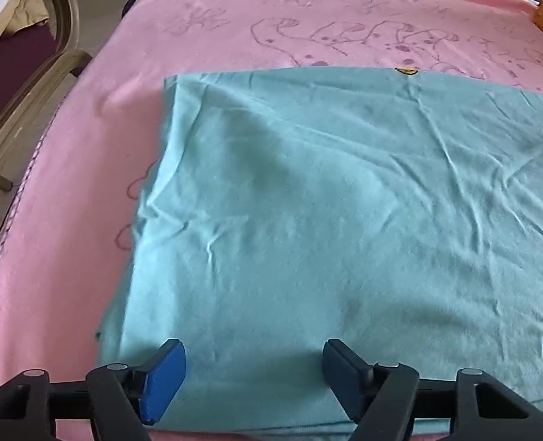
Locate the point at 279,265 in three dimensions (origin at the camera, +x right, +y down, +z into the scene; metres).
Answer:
(0.004, 0.021, 0.179)

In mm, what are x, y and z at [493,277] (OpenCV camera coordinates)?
(117, 27, 177)

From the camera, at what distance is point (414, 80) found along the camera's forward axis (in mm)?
288

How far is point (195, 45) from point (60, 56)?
0.15 m

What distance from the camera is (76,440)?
0.12 metres

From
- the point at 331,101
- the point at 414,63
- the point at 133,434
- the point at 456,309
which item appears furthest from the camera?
the point at 414,63

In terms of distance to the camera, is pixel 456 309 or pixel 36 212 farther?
pixel 36 212

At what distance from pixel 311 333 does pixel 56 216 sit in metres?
0.17

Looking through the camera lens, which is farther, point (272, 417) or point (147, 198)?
point (147, 198)

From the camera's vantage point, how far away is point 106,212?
211 mm

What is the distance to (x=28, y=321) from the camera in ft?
0.55

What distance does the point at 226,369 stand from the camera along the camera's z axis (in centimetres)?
15.1

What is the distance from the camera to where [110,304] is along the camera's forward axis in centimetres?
16.7

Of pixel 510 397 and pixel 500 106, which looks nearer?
pixel 510 397

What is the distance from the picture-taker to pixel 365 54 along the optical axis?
317mm

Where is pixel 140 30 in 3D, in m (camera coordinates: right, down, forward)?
(-0.141, -0.215, 0.371)

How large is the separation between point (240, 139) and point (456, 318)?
15.2 cm

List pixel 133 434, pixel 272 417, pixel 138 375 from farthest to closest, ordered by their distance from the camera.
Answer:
pixel 272 417 → pixel 138 375 → pixel 133 434

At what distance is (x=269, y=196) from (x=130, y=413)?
143 millimetres

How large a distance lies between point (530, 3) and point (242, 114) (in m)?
0.56

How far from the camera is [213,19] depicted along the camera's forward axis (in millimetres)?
372

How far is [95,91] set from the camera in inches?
11.67

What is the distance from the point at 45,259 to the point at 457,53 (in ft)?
1.30
